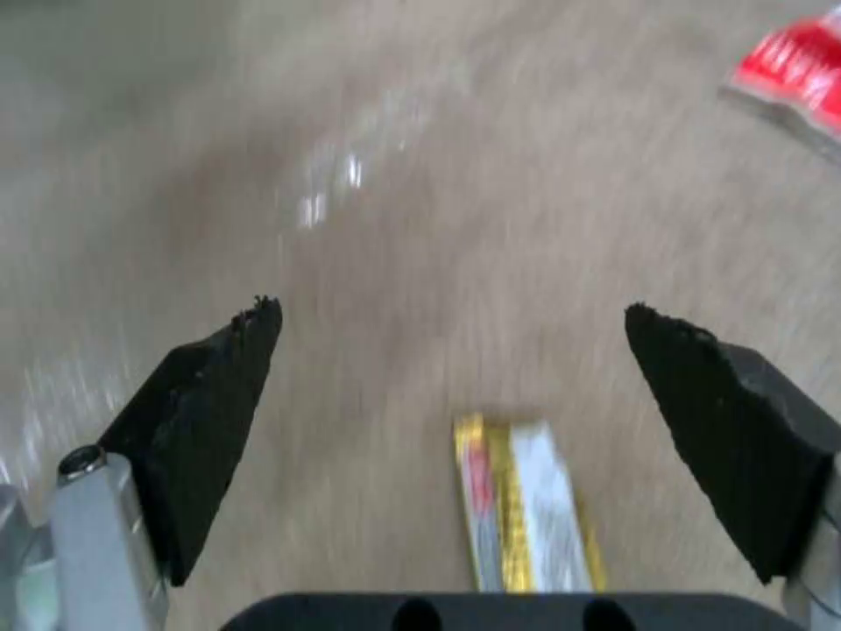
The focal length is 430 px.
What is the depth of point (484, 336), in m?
0.300
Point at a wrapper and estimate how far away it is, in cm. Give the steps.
Location: (525, 509)
Edges: (465, 513), (574, 496)
Size in the image = √((574 - 465)² + (513 - 496)²) = 110 px
Physical size ≈ 6.1 cm
Depth = focal length × physical size / size in the image = 430 × 6.1 / 110 = 23.8 cm
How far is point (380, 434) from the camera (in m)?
0.263
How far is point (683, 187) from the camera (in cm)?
38.9
